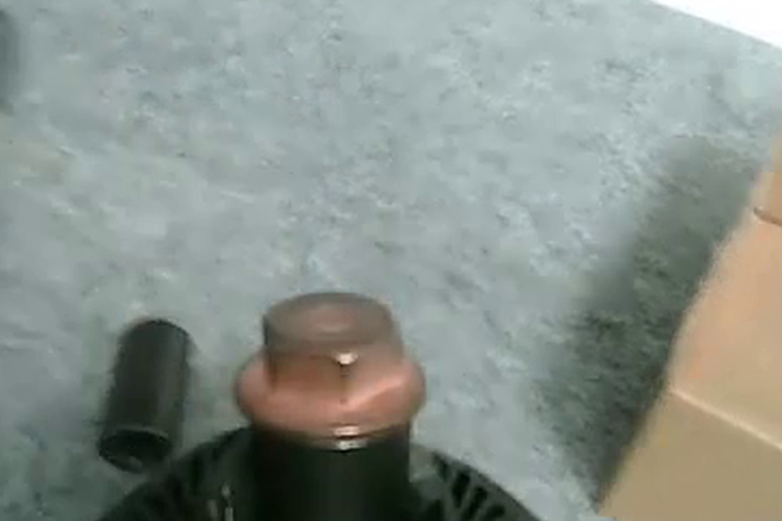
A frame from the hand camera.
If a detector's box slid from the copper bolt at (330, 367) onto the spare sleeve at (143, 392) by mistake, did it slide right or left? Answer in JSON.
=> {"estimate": "left"}
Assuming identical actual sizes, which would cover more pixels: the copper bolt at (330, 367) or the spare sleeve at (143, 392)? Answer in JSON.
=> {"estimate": "the copper bolt"}
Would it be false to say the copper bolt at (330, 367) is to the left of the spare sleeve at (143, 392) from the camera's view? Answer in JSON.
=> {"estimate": "yes"}
